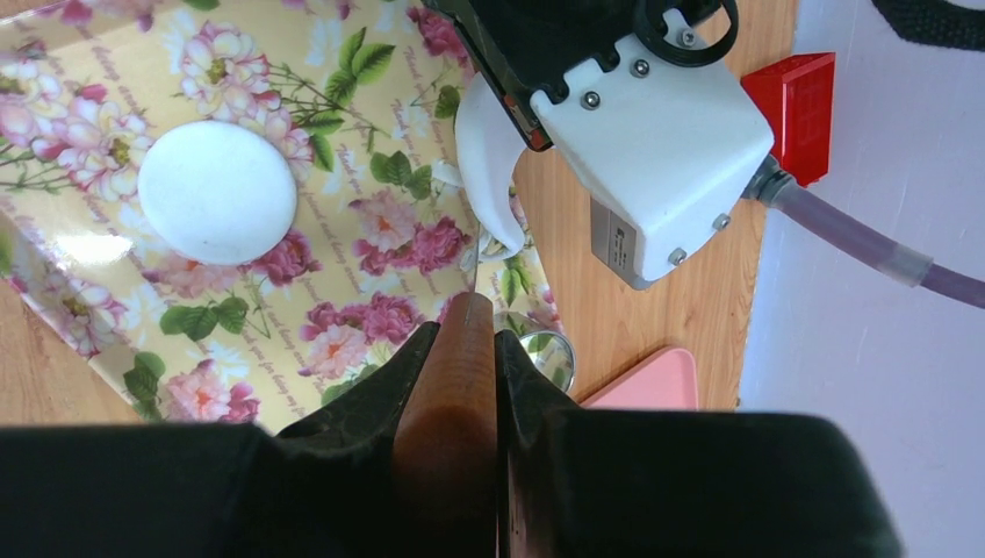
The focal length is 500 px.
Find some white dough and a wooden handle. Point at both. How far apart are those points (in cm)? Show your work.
White dough: at (216, 191), depth ≈ 21.7 cm
Wooden handle: at (443, 470), depth ≈ 8.5 cm
Gap across the image ≈ 13.1 cm
Depth gap = 21.7 - 8.5 = 13.2 cm
Distance = √(gap across the image² + depth gap²) = √(13.1² + 13.2²) = 18.6 cm
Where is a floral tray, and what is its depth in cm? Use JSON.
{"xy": [220, 343], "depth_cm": 24.0}
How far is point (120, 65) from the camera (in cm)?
19.2
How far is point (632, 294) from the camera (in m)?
0.383
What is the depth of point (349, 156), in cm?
24.5
